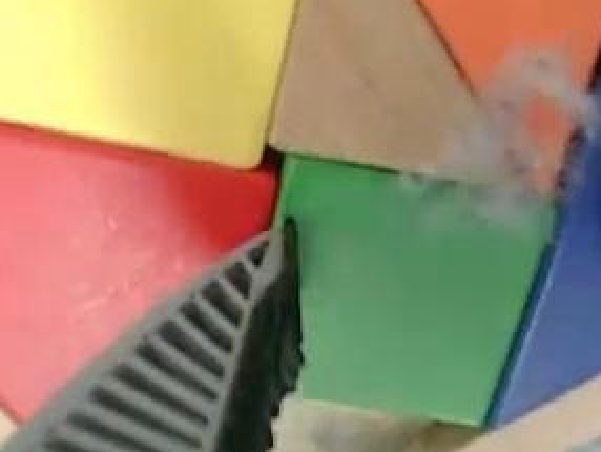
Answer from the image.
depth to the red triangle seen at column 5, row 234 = 0.125 m
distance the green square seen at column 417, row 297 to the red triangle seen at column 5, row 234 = 0.053 m
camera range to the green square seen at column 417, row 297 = 0.127 m
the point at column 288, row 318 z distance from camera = 0.117 m
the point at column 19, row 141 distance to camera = 0.118 m
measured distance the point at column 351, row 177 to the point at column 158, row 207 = 0.024 m
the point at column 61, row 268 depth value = 0.127 m
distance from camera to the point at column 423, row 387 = 0.135 m
